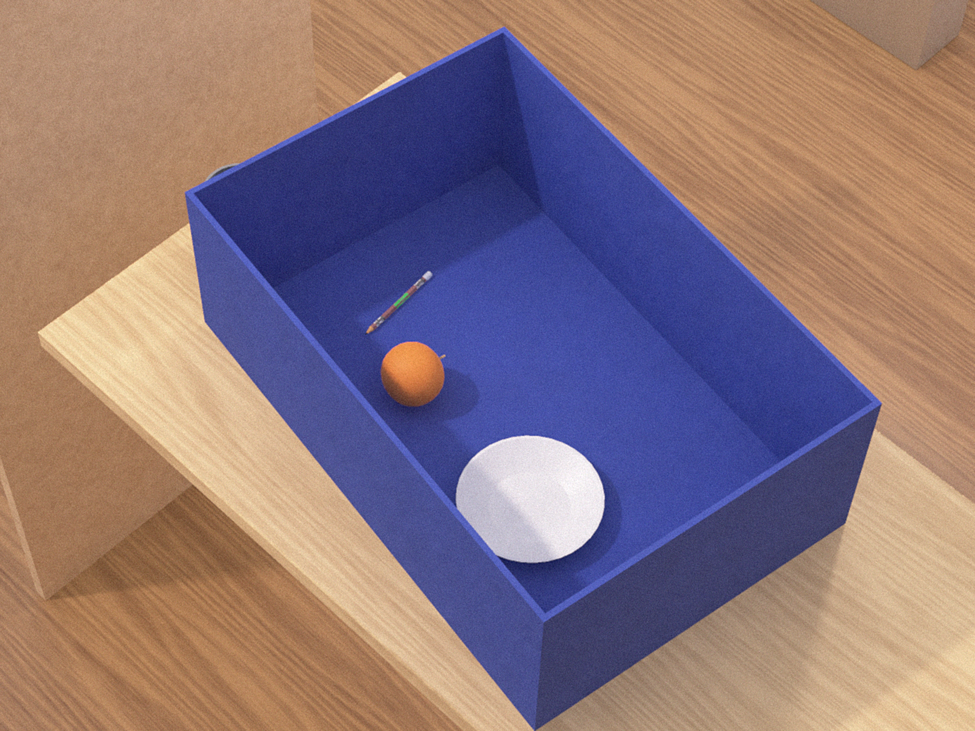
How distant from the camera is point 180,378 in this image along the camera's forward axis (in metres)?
2.259

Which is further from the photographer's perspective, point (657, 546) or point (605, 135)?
point (605, 135)

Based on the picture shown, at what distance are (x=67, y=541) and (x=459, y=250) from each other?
0.899m

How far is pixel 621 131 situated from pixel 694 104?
5.52 inches

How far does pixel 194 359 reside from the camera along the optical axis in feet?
7.457

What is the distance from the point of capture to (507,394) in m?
2.250

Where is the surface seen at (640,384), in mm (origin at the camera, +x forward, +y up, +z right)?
(2260, -20, 164)

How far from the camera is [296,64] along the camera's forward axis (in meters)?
2.664

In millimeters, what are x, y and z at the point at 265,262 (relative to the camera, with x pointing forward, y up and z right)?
(2283, 111, -241)

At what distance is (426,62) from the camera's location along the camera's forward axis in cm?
362.9

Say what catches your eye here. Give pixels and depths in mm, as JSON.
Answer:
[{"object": "pencil", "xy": [399, 302], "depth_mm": 2309}]

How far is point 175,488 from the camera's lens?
3.097 m

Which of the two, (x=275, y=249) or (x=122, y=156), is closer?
(x=275, y=249)

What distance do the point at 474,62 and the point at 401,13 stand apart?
1.469 m

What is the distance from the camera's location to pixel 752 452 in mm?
2213

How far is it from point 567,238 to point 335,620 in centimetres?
86.4

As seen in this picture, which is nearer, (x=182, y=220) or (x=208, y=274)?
(x=208, y=274)

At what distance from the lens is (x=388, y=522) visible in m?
2.092
